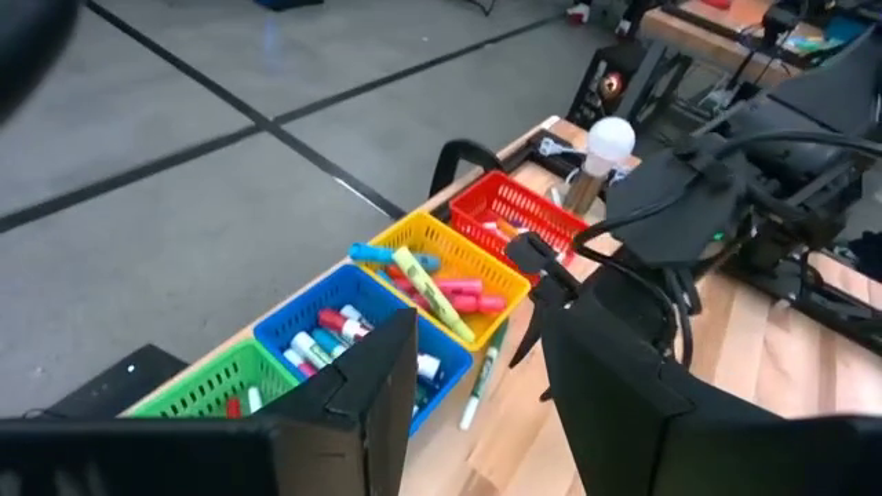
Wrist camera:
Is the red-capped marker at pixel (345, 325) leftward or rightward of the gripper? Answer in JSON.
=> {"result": "left"}
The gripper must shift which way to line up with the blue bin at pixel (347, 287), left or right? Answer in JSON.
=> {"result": "left"}
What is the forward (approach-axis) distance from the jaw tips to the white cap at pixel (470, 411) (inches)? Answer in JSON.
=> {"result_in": 9.3}
